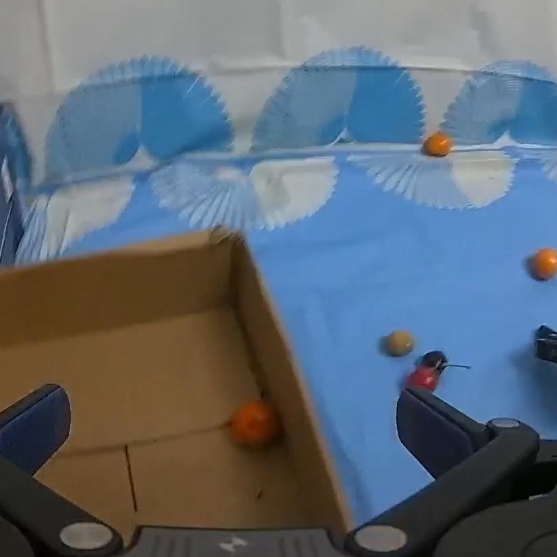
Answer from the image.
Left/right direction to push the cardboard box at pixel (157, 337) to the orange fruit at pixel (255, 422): right.
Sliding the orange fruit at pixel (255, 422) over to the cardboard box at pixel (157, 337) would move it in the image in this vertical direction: up.
